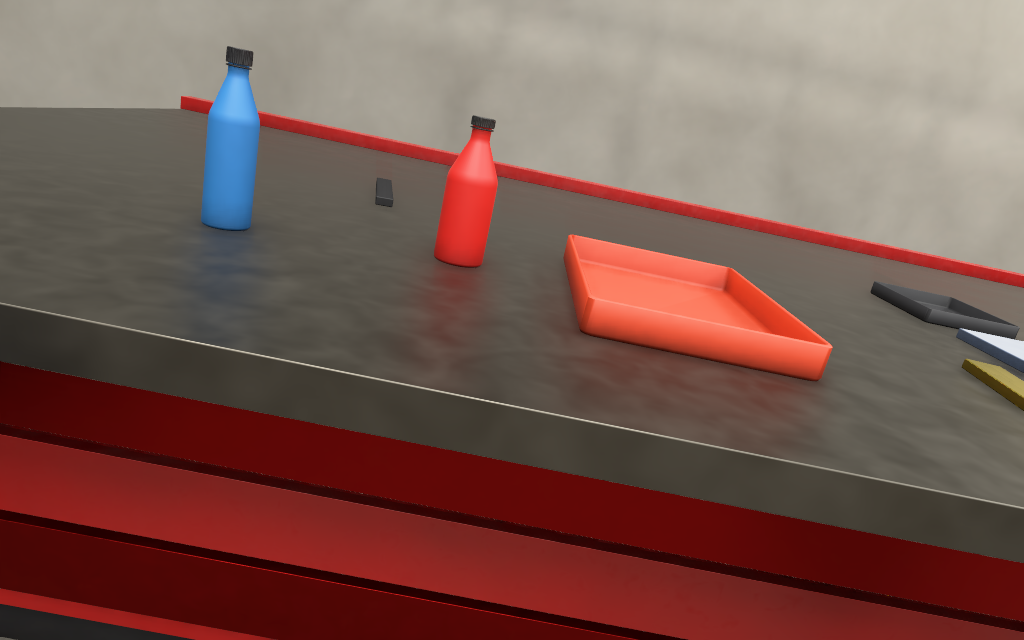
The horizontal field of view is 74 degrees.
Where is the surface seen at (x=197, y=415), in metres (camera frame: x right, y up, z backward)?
(-0.522, -0.158, -1.127)

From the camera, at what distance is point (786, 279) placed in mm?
1422

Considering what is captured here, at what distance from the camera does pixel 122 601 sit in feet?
4.073

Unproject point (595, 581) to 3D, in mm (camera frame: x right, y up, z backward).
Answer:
(148, -463, -1204)

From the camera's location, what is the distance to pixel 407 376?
54.8 cm

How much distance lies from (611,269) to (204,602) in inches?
37.24

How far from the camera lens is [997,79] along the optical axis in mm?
3058

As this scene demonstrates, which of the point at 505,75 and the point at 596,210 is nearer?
the point at 596,210

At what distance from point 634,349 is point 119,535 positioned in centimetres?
102.7

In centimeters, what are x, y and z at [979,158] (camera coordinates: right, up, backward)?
(217.3, 75.1, -315.9)

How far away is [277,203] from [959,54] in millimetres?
3223

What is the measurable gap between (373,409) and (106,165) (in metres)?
0.842

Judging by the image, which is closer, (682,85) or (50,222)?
(50,222)

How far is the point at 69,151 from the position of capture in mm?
1144

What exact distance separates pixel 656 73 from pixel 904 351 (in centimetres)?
238.5

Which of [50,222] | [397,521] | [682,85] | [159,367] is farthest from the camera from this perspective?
[682,85]

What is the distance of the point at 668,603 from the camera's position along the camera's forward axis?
121.3cm

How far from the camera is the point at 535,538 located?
1.181 m

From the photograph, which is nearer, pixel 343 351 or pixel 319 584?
pixel 343 351

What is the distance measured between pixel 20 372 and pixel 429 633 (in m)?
0.826

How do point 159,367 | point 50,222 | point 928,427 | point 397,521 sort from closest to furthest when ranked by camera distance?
point 159,367 → point 928,427 → point 50,222 → point 397,521

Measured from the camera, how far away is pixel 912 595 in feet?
3.923

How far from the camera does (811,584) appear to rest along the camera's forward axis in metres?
1.218
